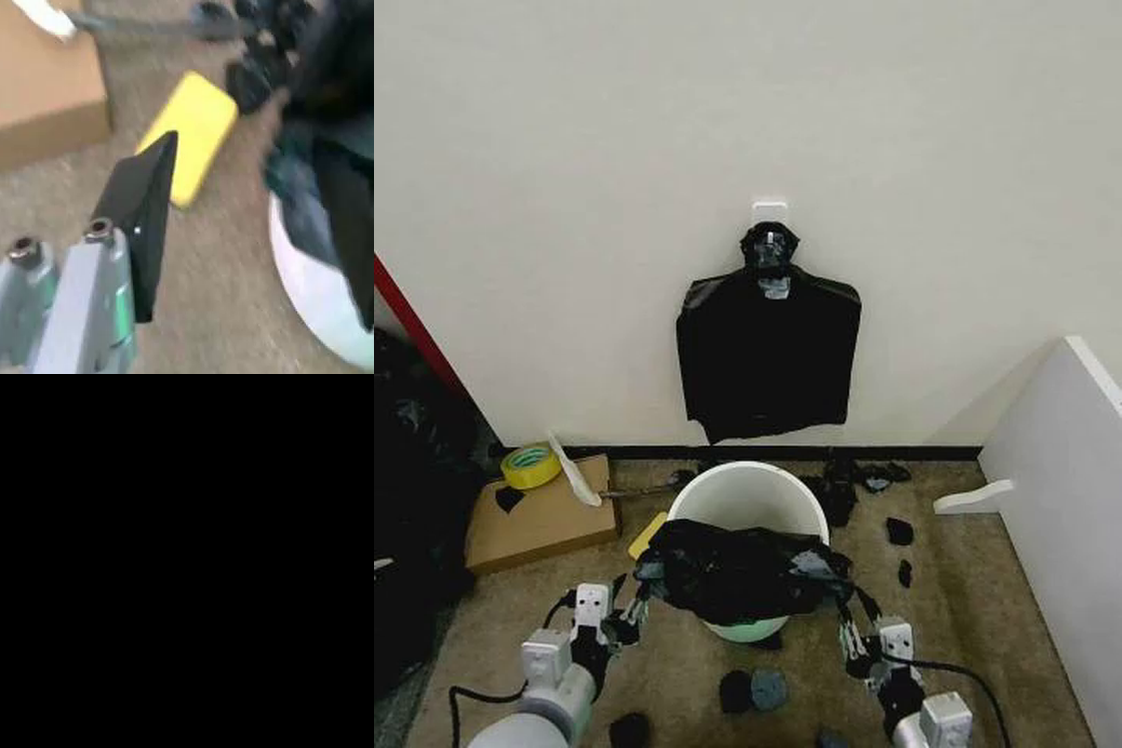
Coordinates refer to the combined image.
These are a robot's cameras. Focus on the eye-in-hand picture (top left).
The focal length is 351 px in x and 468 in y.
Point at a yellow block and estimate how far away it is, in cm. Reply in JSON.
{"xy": [190, 135], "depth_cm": 37.3}
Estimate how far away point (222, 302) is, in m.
0.34
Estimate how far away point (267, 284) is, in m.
0.35
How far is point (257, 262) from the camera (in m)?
0.36
